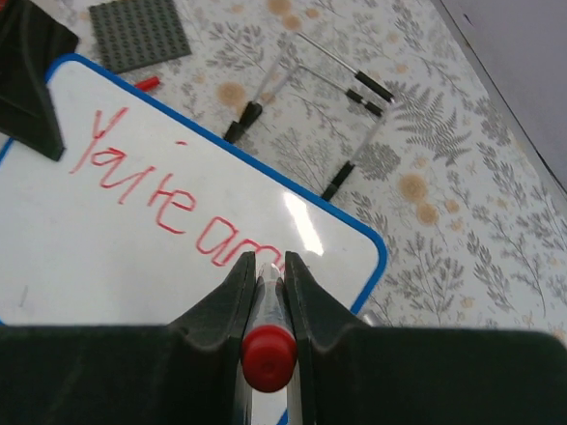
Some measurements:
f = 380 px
**Question:** Estimate the distance from the camera to the red-ended marker at pixel column 269, row 347. Tell me briefly.
**Answer:** 69 millimetres.

**Question:** Estimate the distance from the camera to the spot at pixel column 383, row 190. Tell me briefly.
**Answer:** 515 millimetres.

**Question:** Estimate the distance from the camera to the spot at pixel column 356, row 89. Tell me briefly.
**Answer:** 562 millimetres.

**Question:** Estimate the distance from the camera to the spot at pixel column 187, row 415. Tell me briefly.
**Answer:** 49 millimetres.

**Question:** Estimate the distance from the camera to the spot at pixel column 227, row 163. Tell me briefly.
**Answer:** 266 millimetres.

**Question:** Estimate the distance from the camera to the spot at pixel column 100, row 222. Tell me briefly.
**Answer:** 276 millimetres.

**Question:** please estimate depth for the spot at pixel column 121, row 215
Tell me briefly.
**Answer:** Roughly 274 millimetres.

